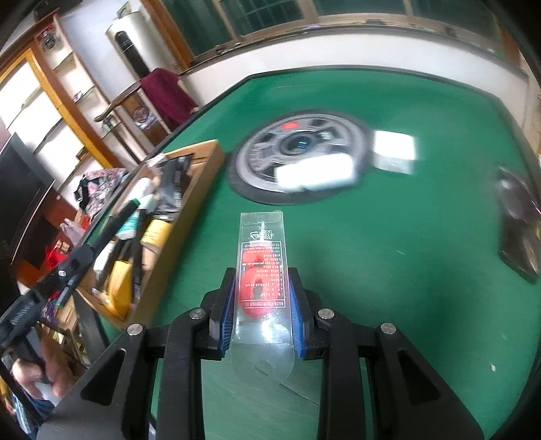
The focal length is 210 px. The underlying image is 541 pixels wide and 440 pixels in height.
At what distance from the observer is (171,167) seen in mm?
294

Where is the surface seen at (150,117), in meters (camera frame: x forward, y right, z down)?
(0.941, -0.613, -0.588)

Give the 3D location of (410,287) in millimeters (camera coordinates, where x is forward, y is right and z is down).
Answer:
(129, 119, 51)

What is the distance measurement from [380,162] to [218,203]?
0.672 ft

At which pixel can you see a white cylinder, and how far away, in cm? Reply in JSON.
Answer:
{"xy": [318, 174], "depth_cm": 19.9}

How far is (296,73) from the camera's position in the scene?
0.52 m

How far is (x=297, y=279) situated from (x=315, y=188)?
0.437ft

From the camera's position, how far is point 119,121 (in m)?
1.39

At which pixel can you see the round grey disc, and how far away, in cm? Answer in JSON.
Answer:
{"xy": [270, 149], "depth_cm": 29.9}

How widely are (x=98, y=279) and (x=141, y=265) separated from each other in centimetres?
11.4

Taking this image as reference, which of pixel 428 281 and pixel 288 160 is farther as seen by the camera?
pixel 288 160

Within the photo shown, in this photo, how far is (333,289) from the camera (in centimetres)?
15.6

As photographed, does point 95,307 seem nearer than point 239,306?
No

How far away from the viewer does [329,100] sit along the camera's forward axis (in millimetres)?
342

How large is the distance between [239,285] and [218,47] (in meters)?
1.84

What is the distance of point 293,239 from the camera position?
199mm

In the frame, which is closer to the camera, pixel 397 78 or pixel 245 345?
pixel 245 345

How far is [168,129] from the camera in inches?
41.35

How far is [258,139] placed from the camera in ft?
1.08

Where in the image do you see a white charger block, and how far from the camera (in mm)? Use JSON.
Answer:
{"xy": [394, 150], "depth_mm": 178}
